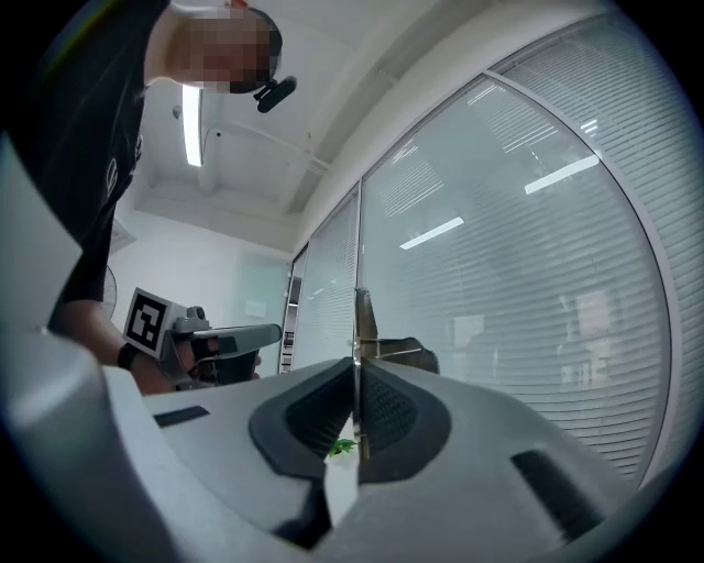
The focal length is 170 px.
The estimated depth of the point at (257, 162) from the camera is 7.3 feet.
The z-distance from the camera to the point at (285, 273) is 9.2 feet.
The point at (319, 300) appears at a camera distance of 4.4 feet.
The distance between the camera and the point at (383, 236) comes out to 2.8 feet.
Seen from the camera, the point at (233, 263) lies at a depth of 7.7 feet.
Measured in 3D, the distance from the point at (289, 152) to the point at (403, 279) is 9.0 feet.
